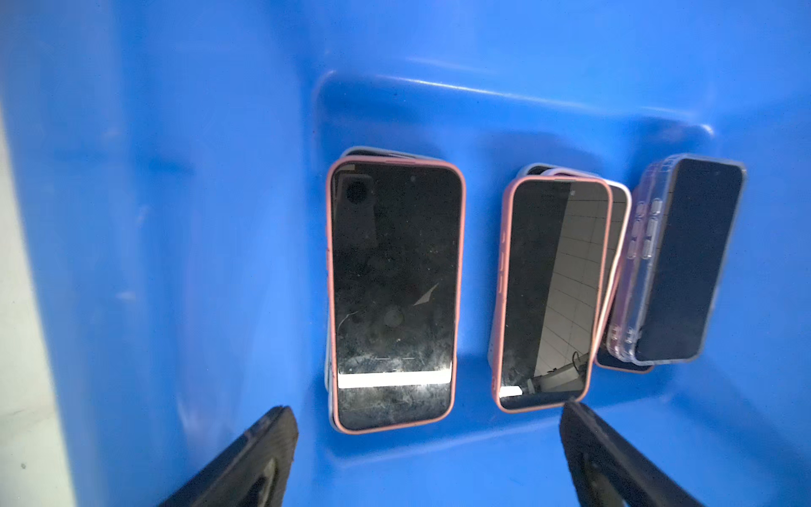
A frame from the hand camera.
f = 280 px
Tell me the distance from the viewpoint to the pink-cased phone seen at x=356, y=159. Roughly is fine. Say it as you would aloud.
Answer: One hundred thirty-eight millimetres.
Looking at the pink-cased phone seen at x=356, y=159, how wide is it? Roughly is fine. Say it as you would aloud.
Answer: Seventy-three millimetres.
What's the biggest dimension of the pink-cased phone seen at x=356, y=159? Roughly is fine. Say it as you would aloud.
Answer: One hundred forty-seven millimetres.
